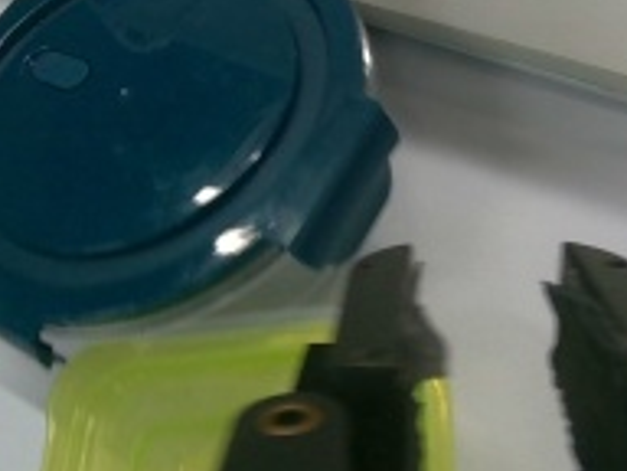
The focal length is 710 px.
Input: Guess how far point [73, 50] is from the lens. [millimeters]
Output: About 247 millimeters.
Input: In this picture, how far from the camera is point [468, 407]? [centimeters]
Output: It's roughly 21.9 centimeters from the lens.
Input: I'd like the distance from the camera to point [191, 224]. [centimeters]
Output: Point [191, 224] sits about 20.1 centimeters away.
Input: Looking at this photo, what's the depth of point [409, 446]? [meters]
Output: Approximately 0.079 meters.
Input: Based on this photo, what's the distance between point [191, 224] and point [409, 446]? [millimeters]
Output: Around 131 millimeters.
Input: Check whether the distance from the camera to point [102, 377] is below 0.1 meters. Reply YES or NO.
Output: NO
